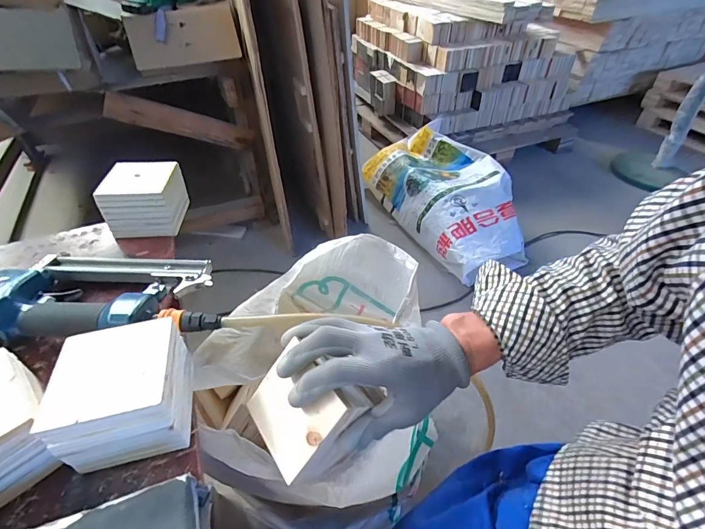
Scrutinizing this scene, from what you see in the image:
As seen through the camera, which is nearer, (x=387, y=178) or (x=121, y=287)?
(x=121, y=287)

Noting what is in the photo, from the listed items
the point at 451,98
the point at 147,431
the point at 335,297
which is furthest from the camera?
the point at 451,98

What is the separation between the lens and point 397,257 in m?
0.634

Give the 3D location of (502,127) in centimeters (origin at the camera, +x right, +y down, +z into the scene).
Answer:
(72.9, -67.0, 185.3)

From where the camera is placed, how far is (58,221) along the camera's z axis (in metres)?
1.531

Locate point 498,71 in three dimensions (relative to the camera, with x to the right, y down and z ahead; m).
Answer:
(0.671, -0.886, 1.748)

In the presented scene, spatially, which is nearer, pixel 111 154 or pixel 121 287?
pixel 121 287

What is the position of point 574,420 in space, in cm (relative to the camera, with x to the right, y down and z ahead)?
(61.2, 42.9, 104.9)

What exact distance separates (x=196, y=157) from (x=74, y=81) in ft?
3.703

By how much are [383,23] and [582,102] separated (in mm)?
1187

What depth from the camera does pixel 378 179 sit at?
159.5 centimetres

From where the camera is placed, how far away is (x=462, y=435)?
3.239 ft

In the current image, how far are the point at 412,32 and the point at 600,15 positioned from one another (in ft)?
3.177

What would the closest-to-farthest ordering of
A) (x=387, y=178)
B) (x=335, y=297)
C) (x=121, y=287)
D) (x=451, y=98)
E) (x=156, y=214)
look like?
(x=121, y=287), (x=156, y=214), (x=335, y=297), (x=387, y=178), (x=451, y=98)

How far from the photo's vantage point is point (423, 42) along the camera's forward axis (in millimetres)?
1688

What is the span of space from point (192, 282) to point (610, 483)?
466 millimetres

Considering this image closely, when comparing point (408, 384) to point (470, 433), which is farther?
point (470, 433)

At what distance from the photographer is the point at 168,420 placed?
12.21 inches

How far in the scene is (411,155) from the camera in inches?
64.44

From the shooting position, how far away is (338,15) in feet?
3.533

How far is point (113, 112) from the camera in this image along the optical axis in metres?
1.091

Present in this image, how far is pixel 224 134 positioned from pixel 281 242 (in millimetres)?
428

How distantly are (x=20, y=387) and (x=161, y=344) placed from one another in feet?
0.356
